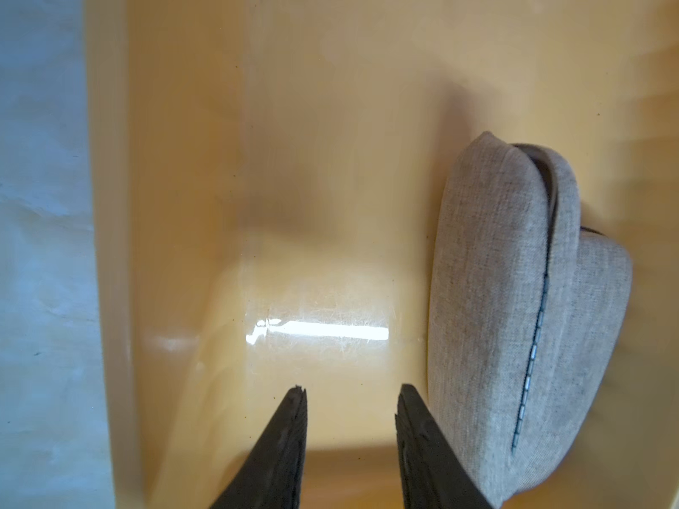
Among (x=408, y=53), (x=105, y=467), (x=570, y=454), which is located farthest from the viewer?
(x=570, y=454)

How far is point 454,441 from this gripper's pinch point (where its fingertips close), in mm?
66

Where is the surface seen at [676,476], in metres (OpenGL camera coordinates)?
(0.170, -0.105, -0.142)

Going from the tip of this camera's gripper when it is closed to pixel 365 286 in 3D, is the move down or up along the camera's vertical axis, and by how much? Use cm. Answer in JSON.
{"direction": "up", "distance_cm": 3.1}

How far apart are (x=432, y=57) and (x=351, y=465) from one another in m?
0.218

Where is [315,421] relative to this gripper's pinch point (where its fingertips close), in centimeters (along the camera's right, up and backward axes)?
(-1.6, -4.3, -7.2)

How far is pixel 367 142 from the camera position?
0.137 metres

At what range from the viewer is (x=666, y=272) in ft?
0.473

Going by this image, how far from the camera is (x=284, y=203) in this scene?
0.136 metres

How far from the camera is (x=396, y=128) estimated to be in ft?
0.453

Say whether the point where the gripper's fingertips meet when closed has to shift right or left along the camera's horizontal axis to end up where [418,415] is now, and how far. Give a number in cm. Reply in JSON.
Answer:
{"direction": "right", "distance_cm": 2.0}

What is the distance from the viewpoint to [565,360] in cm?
14.6

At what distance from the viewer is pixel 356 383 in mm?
168

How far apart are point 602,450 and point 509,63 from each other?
21.3 centimetres

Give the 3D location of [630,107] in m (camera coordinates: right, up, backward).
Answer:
(0.164, 0.078, -0.153)

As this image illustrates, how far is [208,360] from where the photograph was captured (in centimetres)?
12.4

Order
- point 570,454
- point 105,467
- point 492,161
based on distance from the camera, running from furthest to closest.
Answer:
1. point 570,454
2. point 105,467
3. point 492,161

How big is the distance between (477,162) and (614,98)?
4.64 inches

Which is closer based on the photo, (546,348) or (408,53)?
(546,348)

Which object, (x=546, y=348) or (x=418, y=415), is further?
(x=546, y=348)

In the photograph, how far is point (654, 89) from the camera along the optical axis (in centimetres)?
14.5

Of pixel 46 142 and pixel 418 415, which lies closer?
pixel 418 415

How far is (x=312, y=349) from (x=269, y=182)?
0.085 m

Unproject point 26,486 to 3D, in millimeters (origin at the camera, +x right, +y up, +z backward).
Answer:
(-153, -106, -146)

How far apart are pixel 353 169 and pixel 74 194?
0.394 ft

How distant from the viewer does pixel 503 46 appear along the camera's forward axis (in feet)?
0.454

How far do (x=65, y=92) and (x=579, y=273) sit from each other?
23.6 cm
